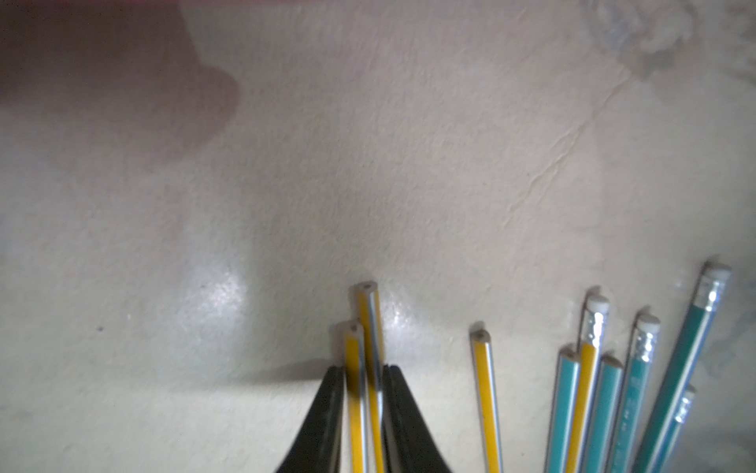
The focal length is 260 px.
(1) Need to align with the outermost yellow pencil located at (368, 308): what's my horizontal and vertical correction (centimetres)? Positive means right and up.
Solution: (0.0, 2.4)
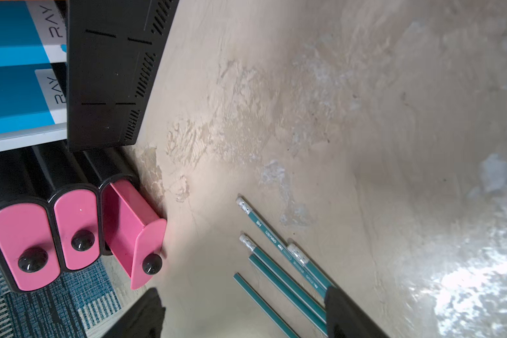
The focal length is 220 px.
(2) Need to align with the teal pencil located at (286, 329): what's my horizontal and vertical correction (centimetres)? Use signs: + is right and up.
Solution: (4.2, -13.3)
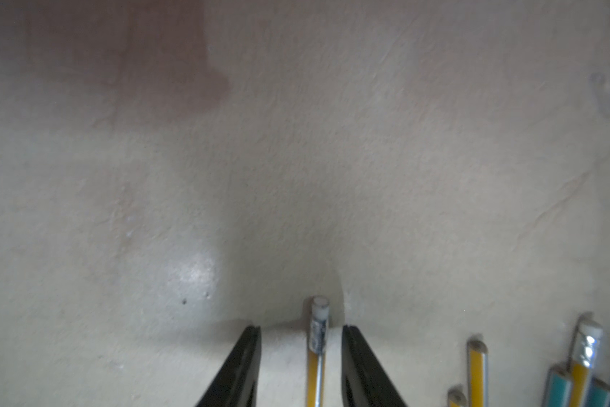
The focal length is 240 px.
(3) Need to align with the pencil located at (477, 346): what's my horizontal and vertical correction (centimetres)? Positive means right and up.
Solution: (7.7, -1.5)
